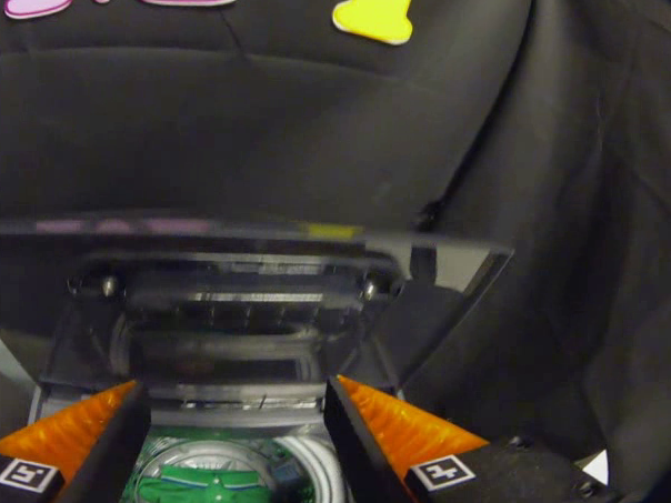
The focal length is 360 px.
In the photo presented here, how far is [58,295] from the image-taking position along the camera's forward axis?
6.85 inches

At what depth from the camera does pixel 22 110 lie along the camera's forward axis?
37.9 centimetres

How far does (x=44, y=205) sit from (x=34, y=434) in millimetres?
660

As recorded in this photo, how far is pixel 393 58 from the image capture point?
54.7cm

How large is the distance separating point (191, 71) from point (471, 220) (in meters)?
0.660

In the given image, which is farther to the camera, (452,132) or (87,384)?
(452,132)

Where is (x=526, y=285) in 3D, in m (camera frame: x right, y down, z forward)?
(0.412, 0.081, 0.696)

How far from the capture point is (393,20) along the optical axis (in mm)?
486

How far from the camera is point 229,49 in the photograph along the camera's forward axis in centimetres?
45.4

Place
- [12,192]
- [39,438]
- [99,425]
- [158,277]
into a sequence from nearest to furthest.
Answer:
[39,438] → [99,425] → [158,277] → [12,192]

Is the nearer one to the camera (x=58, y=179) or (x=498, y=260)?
(x=498, y=260)

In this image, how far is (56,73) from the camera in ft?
1.201

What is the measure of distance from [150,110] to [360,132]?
1.235ft

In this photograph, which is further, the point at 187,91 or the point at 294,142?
the point at 294,142

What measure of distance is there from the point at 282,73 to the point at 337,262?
450 mm

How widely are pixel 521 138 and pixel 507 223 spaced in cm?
20.4

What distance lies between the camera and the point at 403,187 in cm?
79.3

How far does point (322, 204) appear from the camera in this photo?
2.490 feet

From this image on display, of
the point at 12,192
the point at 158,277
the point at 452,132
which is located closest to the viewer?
the point at 158,277

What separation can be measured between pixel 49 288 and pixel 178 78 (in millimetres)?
449

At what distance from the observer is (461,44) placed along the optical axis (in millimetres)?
550

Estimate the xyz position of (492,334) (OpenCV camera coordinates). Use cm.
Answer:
(37.5, 21.4, 77.2)

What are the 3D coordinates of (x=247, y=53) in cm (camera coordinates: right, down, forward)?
(-11.5, -34.8, 46.9)
